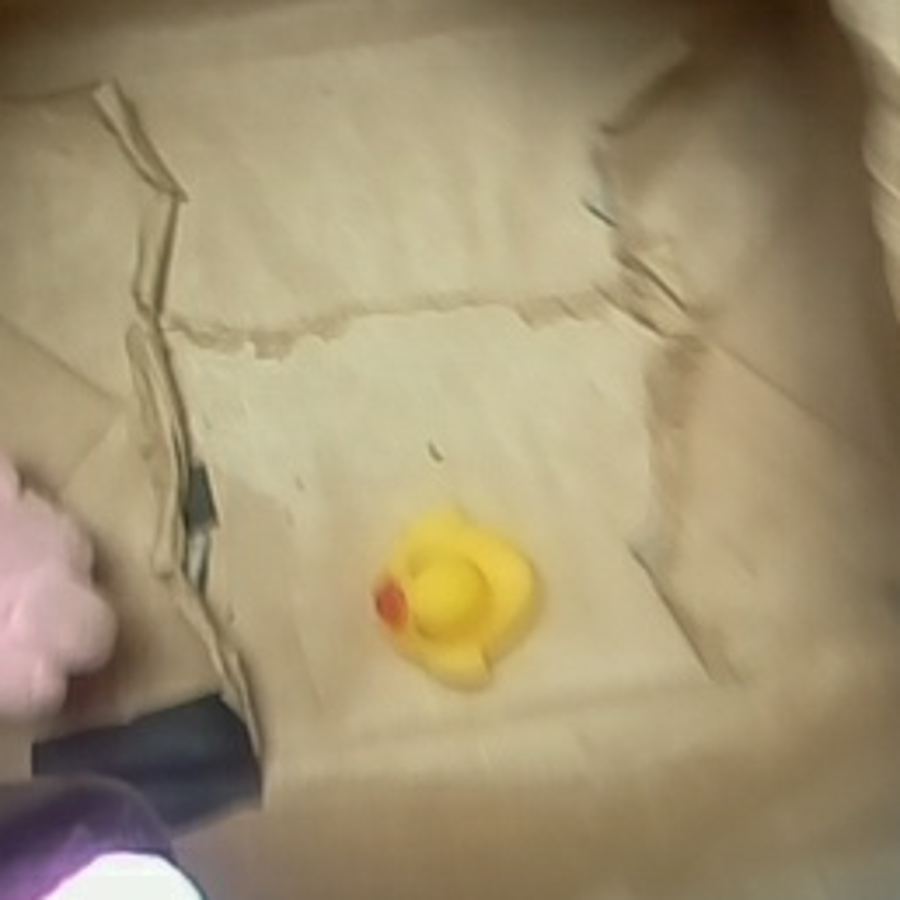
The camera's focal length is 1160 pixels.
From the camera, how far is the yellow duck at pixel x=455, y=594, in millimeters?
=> About 234 millimeters.
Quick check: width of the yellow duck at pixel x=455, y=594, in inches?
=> About 1.3 inches.
